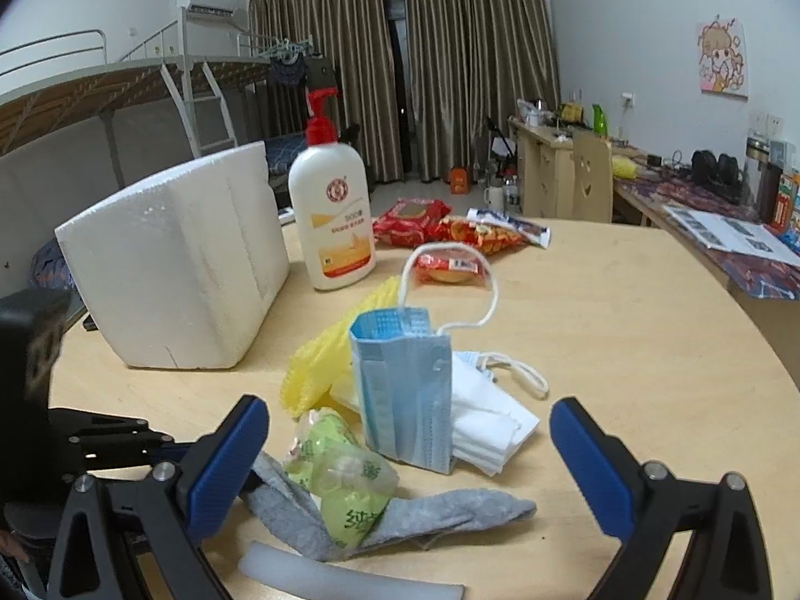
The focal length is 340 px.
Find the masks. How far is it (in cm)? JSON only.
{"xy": [408, 389], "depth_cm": 14.4}
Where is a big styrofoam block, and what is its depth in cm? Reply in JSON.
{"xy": [176, 268], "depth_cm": 19.7}
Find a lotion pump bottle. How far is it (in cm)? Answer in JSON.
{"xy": [333, 213], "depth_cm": 30.4}
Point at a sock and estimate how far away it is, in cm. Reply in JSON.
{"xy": [463, 516], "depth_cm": 11.6}
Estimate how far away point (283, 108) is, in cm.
325.9
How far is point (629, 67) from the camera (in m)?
1.24
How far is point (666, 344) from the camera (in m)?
0.23
